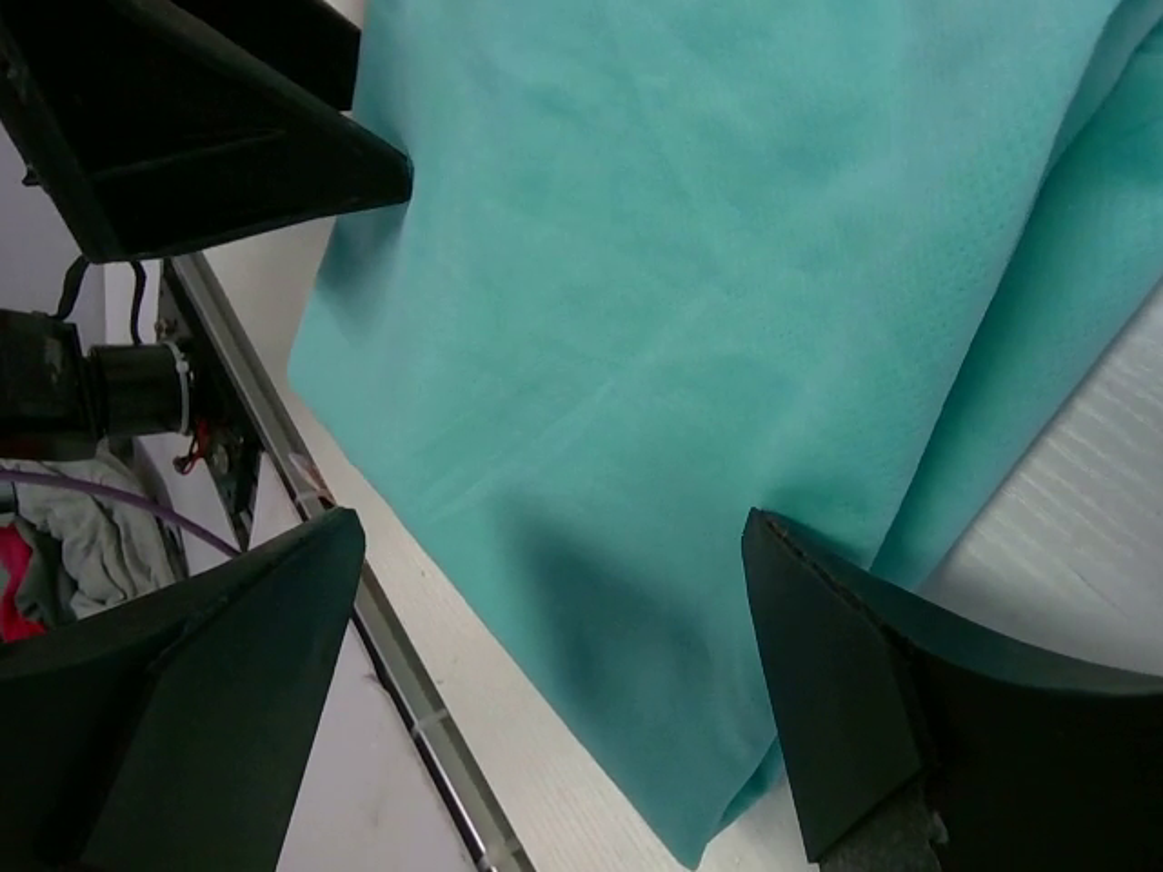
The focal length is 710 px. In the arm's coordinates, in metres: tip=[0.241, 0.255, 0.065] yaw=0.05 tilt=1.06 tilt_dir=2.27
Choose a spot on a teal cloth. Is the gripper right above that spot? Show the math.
Teal cloth: pixel (704, 258)
Where the gripper would land: (644, 508)
Error right in the picture ≈ 0.017 m
Error up in the picture ≈ 0.056 m
Picture right, in the arm's axes = (cos(yaw), sin(yaw)) = (cos(0.05), sin(0.05)) = (0.999, 0.050)
Picture up, in the arm's axes = (-sin(yaw), cos(yaw)) = (-0.050, 0.999)
Move = error right × picture right + error up × picture up = 0.017 × (0.999, 0.050) + 0.056 × (-0.050, 0.999) = (0.014, 0.057) m
New position = tip + move = (0.241, 0.255) + (0.014, 0.057) = (0.255, 0.312) m
Length of the move = √(0.014² + 0.057²) = 0.059 m
Lined up (within 0.02 m)? 0.059 ≥ 0.02, so no
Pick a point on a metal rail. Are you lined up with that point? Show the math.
Metal rail: pixel (495, 845)
Where the gripper would land: (644, 508)
Error right in the picture ≈ -0.103 m
Error up in the picture ≈ -0.158 m
Picture right, in the arm's axes = (cos(yaw), sin(yaw)) = (cos(0.05), sin(0.05)) = (0.999, 0.050)
Picture up, in the arm's axes = (-sin(yaw), cos(yaw)) = (-0.050, 0.999)
Move = error right × picture right + error up × picture up = -0.103 × (0.999, 0.050) + (-0.158) × (-0.050, 0.999) = (-0.095, -0.163) m
New position = tip + move = (0.241, 0.255) + (-0.095, -0.163) = (0.146, 0.092) m
Length of the move = √((-0.095)² + (-0.163)²) = 0.189 m
Lined up (within 0.02 m)? 0.189 ≥ 0.02, so no
